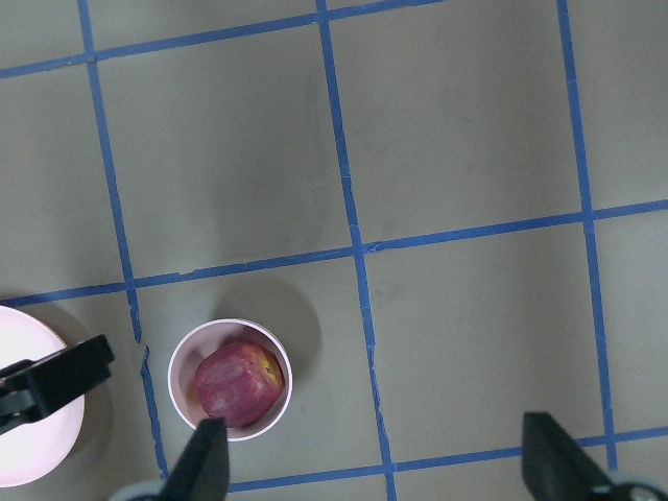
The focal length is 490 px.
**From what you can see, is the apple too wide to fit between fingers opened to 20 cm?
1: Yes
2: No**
2

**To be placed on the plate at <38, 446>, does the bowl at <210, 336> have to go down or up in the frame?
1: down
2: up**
1

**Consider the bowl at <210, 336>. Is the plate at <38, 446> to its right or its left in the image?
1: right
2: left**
2

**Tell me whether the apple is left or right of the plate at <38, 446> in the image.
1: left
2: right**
2

